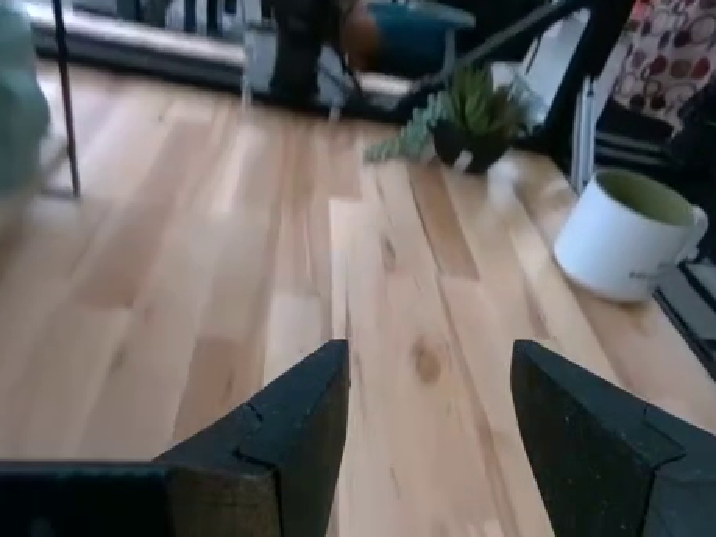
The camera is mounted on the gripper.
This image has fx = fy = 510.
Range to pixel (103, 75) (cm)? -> That's 60.6 cm.
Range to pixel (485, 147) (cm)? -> That's 56.8 cm.
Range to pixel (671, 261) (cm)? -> That's 41.9 cm.
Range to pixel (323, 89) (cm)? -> That's 64.8 cm.
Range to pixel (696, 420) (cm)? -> That's 35.3 cm.
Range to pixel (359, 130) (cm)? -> That's 63.7 cm.
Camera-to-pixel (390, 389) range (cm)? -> Around 32.5 cm.
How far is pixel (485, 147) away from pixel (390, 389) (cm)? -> Close to 34.8 cm.
